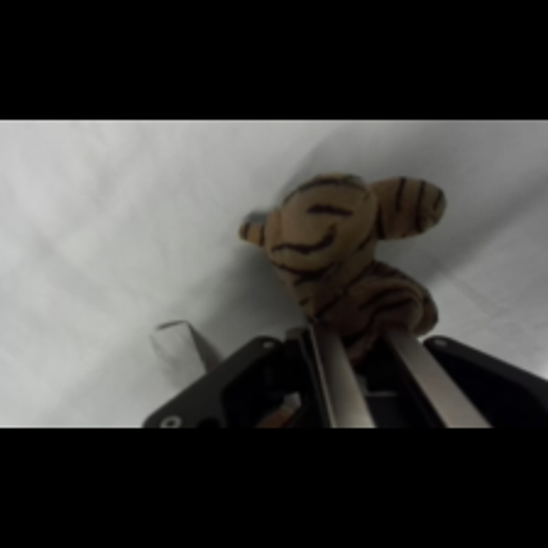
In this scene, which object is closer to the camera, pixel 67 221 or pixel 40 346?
pixel 67 221

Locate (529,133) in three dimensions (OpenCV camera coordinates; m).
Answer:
(0.157, -0.089, 0.182)

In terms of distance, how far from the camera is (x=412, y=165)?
0.185m

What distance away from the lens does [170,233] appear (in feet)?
0.632

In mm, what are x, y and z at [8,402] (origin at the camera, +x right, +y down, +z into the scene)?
(-199, 93, 221)

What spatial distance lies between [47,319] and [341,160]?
0.225m

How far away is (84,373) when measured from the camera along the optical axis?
0.216 meters

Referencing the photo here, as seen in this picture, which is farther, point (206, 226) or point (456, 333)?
point (456, 333)

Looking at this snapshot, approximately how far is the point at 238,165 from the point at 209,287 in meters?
0.082

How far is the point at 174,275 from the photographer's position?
0.200 m

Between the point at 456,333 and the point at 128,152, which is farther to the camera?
the point at 456,333

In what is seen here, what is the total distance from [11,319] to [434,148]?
0.303 m

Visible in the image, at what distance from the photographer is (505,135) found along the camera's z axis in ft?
0.598

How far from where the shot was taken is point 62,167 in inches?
7.13

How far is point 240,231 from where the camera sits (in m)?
0.180

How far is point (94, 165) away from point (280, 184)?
115 millimetres

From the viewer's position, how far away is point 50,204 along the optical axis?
0.611ft
